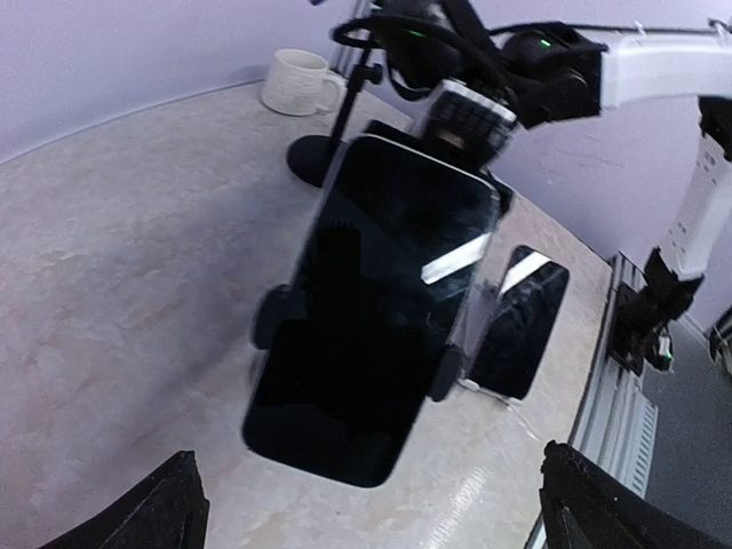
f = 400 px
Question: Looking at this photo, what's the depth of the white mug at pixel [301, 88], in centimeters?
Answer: 58 cm.

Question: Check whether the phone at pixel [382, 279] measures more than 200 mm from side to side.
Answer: No.

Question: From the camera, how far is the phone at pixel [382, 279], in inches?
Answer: 6 in.

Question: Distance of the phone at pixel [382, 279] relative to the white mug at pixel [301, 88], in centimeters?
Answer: 52 cm.

